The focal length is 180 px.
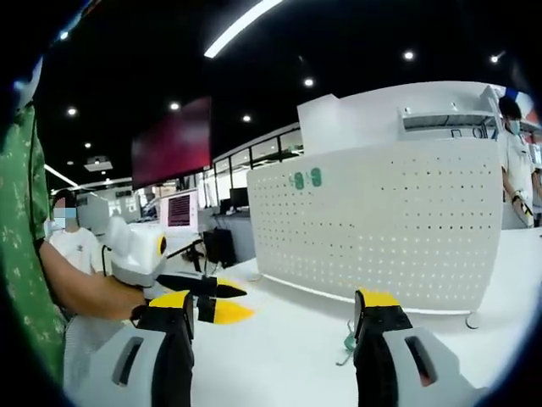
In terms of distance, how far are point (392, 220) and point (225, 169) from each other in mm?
5435

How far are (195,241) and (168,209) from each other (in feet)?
0.989

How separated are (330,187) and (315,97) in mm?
3028

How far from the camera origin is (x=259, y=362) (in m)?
0.237

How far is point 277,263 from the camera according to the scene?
55.7 cm

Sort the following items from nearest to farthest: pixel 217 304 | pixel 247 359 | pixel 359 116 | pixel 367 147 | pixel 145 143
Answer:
1. pixel 217 304
2. pixel 247 359
3. pixel 367 147
4. pixel 145 143
5. pixel 359 116

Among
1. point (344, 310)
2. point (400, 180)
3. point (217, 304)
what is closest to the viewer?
point (217, 304)

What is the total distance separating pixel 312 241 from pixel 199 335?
0.366 meters

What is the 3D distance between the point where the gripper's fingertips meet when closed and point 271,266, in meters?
0.472

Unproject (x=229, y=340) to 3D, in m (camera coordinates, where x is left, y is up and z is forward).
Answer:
(0.093, -0.276, 0.299)

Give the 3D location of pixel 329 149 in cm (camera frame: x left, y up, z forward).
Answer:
(-89.0, 95.9, 263.7)

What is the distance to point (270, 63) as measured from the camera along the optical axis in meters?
2.003

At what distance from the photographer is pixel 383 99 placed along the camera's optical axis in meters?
1.974

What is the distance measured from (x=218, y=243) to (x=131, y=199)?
435.7 centimetres

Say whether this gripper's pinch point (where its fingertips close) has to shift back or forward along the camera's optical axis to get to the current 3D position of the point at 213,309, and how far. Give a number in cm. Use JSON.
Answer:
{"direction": "forward", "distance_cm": 4.5}

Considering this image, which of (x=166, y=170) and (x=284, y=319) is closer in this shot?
(x=284, y=319)

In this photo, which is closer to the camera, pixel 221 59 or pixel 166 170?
pixel 166 170

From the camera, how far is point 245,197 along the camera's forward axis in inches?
122.03

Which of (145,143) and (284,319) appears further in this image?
(145,143)

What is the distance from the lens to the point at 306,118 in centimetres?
278.4

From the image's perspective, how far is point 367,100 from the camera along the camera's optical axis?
215.2cm

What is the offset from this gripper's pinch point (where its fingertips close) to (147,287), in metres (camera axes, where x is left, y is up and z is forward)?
(0.152, -0.031, 0.023)

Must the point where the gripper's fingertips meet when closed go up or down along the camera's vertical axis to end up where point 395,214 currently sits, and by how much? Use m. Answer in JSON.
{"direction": "up", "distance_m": 0.047}

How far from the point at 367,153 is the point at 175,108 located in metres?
0.925

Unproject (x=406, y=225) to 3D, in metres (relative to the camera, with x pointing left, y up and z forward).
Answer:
(-0.262, -0.030, 0.284)

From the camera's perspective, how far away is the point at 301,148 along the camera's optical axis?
3754 mm

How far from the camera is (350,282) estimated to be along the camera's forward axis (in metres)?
0.386
